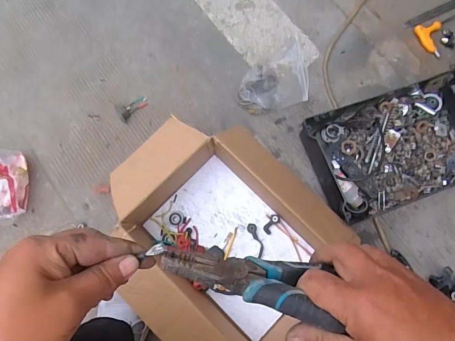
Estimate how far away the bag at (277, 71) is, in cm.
71.0
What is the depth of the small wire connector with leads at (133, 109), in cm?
74.9
